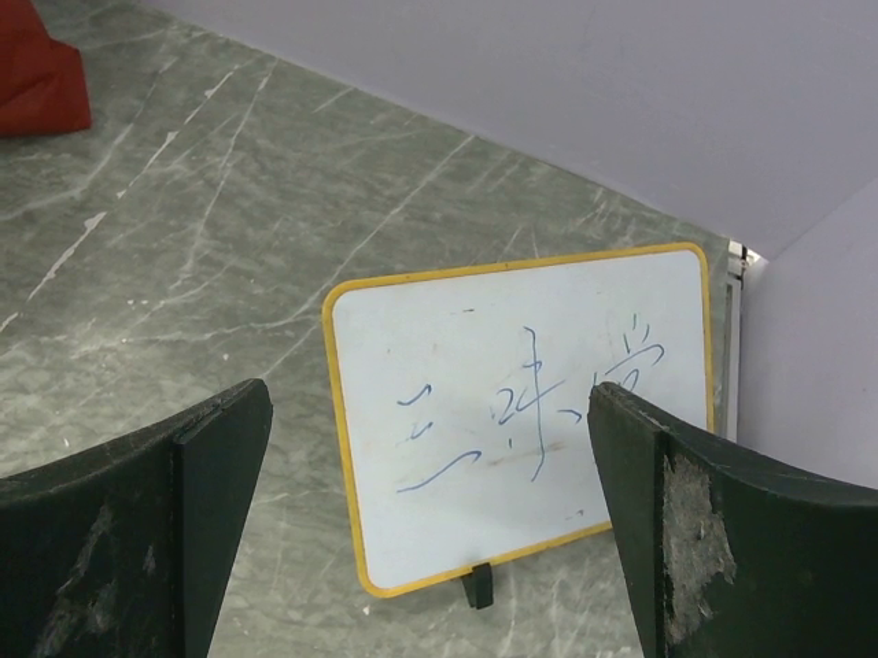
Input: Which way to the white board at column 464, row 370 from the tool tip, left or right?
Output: right
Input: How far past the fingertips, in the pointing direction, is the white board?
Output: 4.9 inches
